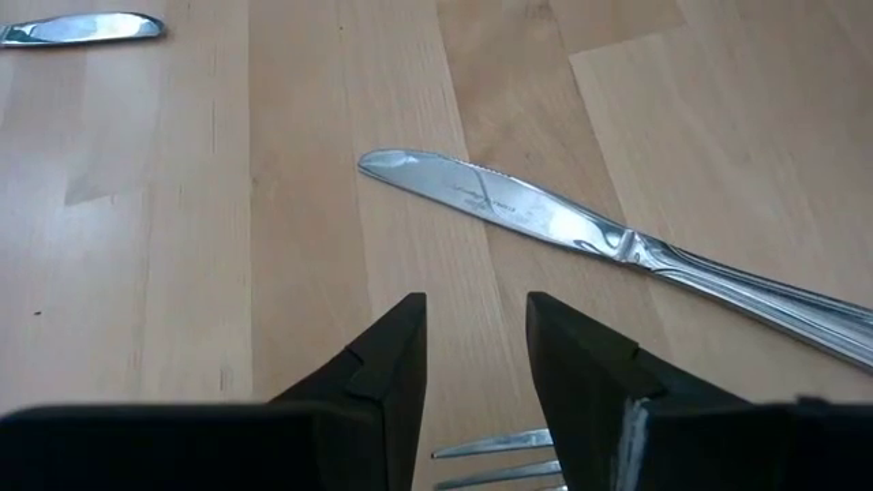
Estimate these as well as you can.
Input: Rotating the image by a full turn, which half holds the handle at [816, 318], right or left?
Output: right
Input: After a horizontal flip of the picture, would the fork at [535, 438] sit further to the right or left than the handle at [816, 318]?
Output: right
Input: If the image is covered over from the top downward, is the handle at [816, 318] hidden before the fork at [535, 438]?
Output: yes
